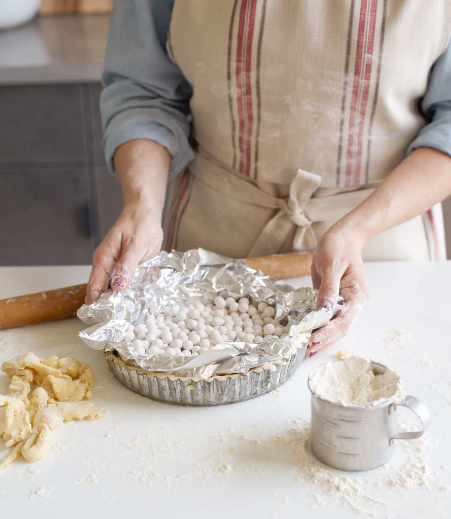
(1) I'd like to know the width of the metal measuring cup at (359, 429).
Solution: 0.12 metres.
(2) What does the aluminum foil at (203, 288) measure lengthwise?
Solution: 0.31 metres.
(3) Estimate the distance between the camera and the metal measuring cup at (359, 429).
Solution: 0.91 metres.
